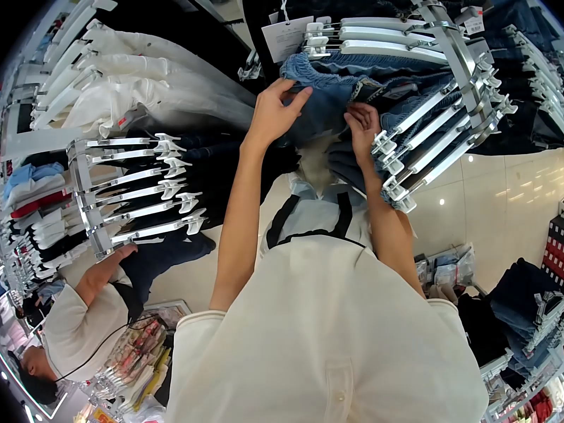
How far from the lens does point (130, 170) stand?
399mm

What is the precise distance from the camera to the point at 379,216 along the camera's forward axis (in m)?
0.399

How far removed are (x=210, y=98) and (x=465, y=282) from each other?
2113 mm

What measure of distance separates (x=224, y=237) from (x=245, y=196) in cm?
8.0

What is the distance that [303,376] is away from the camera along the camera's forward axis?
0.165 m

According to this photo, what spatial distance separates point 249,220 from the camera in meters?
0.361

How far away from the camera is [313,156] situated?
1314 mm

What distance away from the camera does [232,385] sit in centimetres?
16.6

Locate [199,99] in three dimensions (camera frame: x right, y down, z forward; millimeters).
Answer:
(-167, -223, 365)

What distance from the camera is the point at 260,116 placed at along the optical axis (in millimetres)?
323

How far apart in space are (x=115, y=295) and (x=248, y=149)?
832mm

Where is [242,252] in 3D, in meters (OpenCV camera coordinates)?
(-0.067, 0.069, 0.354)

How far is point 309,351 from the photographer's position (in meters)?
0.188

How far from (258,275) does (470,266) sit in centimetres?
178.0

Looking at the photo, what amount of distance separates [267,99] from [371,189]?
267 millimetres

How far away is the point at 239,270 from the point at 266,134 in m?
0.226

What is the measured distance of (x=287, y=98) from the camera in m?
0.366

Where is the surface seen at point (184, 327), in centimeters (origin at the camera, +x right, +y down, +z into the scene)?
(-15.1, 17.2, 26.7)
